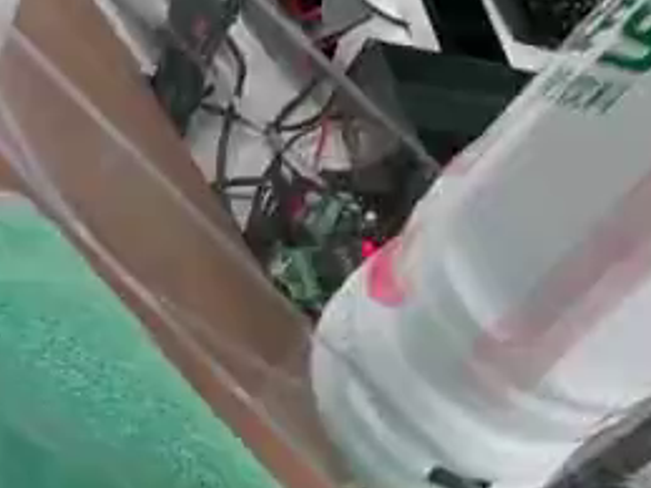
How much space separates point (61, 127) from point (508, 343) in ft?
0.373

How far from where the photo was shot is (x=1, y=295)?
0.551ft

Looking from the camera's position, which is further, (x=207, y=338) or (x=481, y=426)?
(x=207, y=338)

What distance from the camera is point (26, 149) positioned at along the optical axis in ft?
0.755

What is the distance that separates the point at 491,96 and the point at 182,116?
0.663ft

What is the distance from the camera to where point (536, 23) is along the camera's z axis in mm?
807

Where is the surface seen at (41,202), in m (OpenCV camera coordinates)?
(-0.072, -0.010, 0.249)

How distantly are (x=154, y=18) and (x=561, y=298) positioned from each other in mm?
460

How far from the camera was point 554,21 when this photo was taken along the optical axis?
0.812 m

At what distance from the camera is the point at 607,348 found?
17.1 cm

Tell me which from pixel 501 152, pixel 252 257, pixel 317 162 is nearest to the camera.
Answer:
pixel 501 152

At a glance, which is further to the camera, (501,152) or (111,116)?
(111,116)

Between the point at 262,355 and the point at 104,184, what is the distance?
0.174 feet

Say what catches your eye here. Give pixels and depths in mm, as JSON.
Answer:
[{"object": "green cloth", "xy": [74, 481], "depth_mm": 162}]

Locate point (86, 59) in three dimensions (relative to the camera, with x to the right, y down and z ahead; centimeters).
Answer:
(-13.3, -10.3, 54.5)

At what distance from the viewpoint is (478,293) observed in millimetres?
179

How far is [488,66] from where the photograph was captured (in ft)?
2.117

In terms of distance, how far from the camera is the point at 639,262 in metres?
0.158
